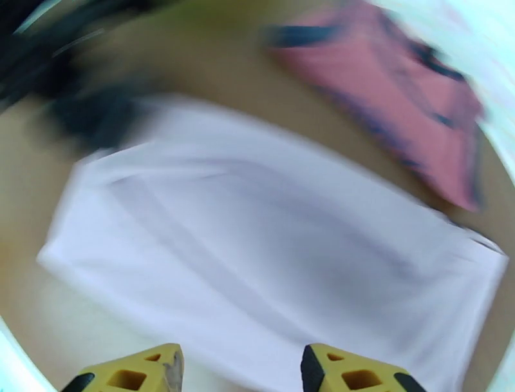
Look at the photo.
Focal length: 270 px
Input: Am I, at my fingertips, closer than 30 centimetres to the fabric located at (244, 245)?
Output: Yes
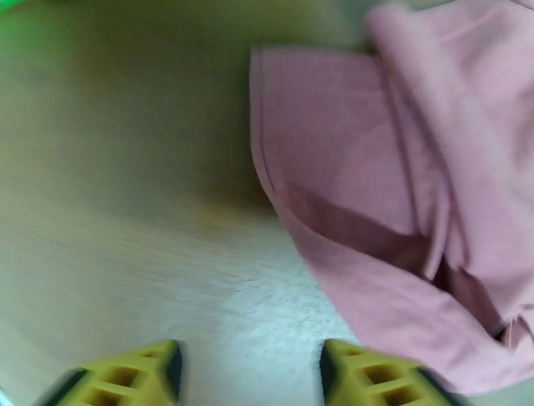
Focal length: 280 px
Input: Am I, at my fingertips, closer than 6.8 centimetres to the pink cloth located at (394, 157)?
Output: No
